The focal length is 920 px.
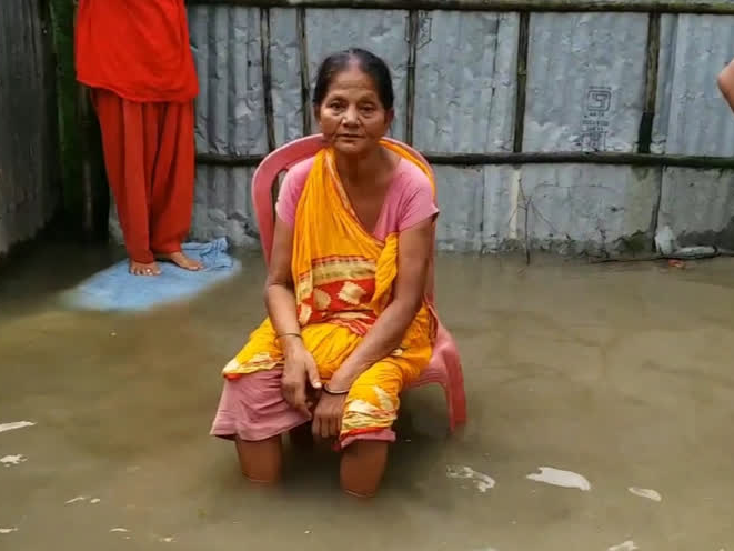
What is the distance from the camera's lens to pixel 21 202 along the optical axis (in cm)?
464

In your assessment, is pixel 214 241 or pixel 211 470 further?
pixel 214 241

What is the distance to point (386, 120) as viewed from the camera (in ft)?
7.78

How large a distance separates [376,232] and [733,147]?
9.85 feet

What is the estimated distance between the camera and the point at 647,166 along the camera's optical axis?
479 centimetres

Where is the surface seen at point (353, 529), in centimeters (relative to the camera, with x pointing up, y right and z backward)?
(-62, -3, -222)

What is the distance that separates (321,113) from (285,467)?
3.22 ft

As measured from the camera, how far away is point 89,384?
3.16 meters

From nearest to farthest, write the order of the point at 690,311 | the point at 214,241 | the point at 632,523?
the point at 632,523 → the point at 690,311 → the point at 214,241

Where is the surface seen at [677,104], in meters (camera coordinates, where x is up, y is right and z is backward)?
(0.87, 1.59, -4.70)

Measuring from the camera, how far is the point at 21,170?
4.61 metres

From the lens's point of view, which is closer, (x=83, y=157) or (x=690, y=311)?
(x=690, y=311)

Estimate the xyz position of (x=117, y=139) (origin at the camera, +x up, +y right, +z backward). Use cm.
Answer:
(64, -117, -429)

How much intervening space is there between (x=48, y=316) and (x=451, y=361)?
6.35 feet

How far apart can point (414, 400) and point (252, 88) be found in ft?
7.51

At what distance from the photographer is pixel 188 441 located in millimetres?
2735

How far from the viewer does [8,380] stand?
318 centimetres

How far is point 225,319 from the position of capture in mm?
3875

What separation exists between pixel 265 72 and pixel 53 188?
4.76ft

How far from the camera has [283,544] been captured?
2.11 metres

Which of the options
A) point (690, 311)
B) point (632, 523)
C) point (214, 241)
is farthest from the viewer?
point (214, 241)

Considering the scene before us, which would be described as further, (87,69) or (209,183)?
(209,183)

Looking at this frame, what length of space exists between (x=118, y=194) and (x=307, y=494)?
249 centimetres
